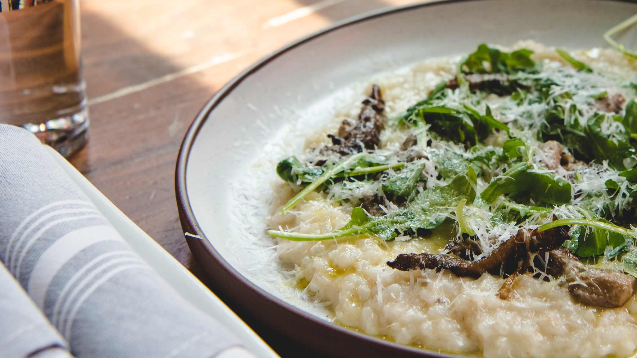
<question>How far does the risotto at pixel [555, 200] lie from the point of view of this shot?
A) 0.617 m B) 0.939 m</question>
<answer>A)</answer>
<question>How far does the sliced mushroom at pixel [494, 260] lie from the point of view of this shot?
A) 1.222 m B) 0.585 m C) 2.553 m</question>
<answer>B)</answer>
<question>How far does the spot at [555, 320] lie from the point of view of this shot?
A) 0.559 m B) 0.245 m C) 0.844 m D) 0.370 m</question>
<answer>A)</answer>
